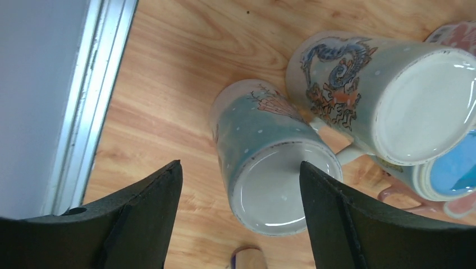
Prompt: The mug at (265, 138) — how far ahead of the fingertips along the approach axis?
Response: About 11 mm along the axis.

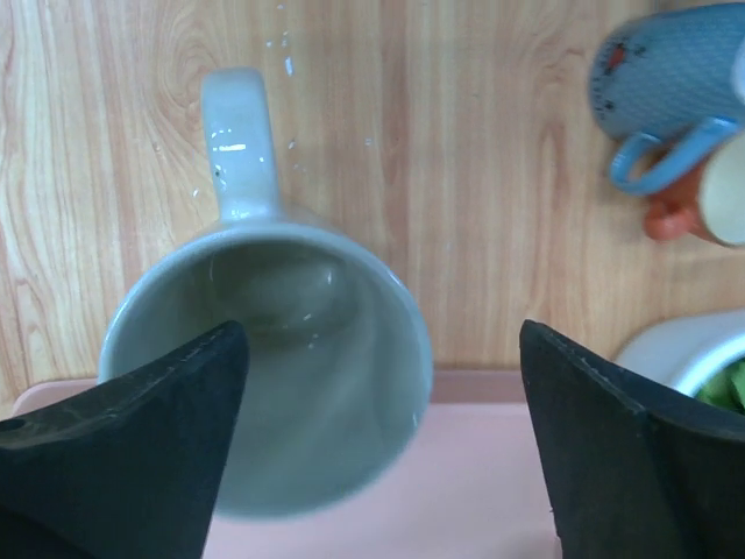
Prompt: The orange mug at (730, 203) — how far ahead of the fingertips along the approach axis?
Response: About 117 mm along the axis.

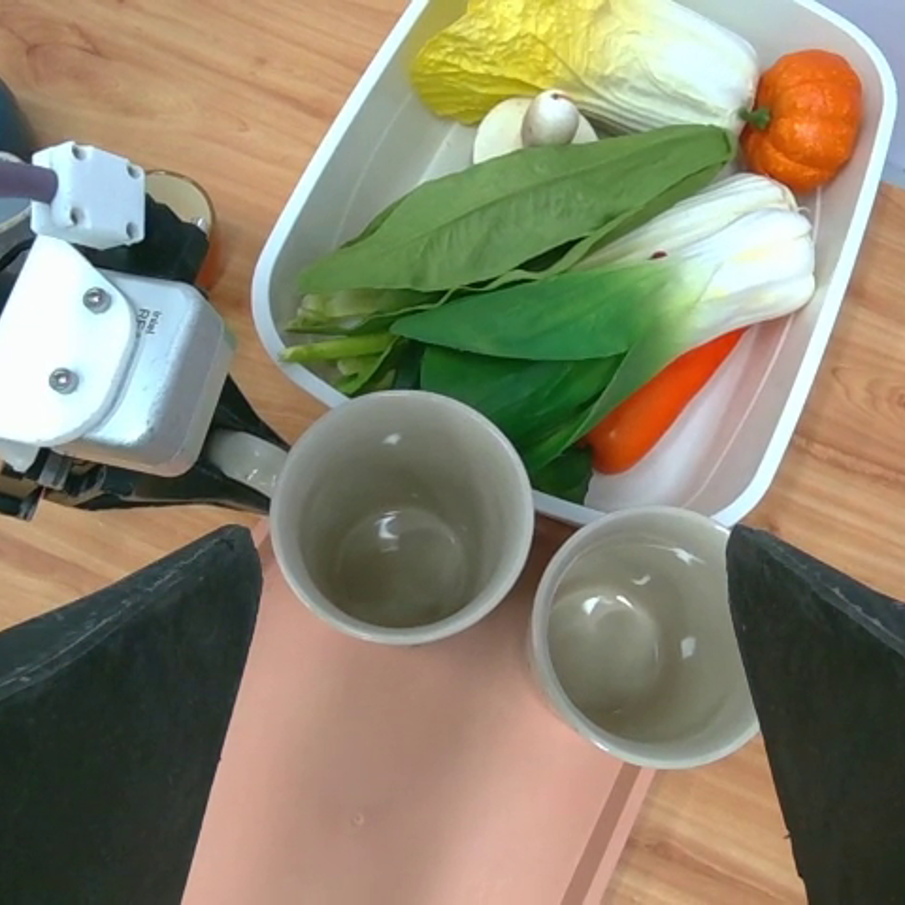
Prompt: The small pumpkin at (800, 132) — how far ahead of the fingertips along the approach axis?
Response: About 355 mm along the axis.

